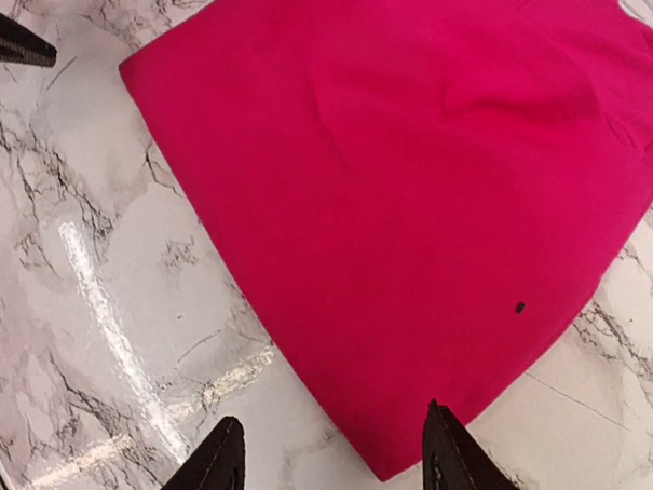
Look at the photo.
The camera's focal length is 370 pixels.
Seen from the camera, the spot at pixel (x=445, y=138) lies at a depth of 15.8 cm.
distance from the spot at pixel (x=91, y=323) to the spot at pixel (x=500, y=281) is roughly 17.6 cm
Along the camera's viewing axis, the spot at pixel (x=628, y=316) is 16.2 cm out.
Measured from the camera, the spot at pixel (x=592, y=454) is 14.1 cm away.
